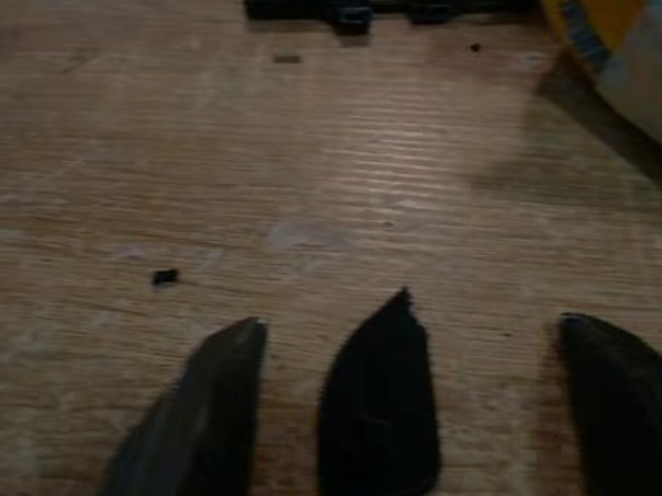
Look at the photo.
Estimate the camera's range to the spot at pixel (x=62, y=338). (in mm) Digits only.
117
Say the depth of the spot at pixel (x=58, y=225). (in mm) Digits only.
132
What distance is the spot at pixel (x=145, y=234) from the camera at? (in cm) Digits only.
13.1
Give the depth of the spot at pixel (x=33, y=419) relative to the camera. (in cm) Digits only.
10.8
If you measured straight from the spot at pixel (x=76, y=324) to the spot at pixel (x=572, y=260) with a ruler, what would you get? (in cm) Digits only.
9.8
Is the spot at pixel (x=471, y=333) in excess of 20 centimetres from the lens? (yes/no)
No.
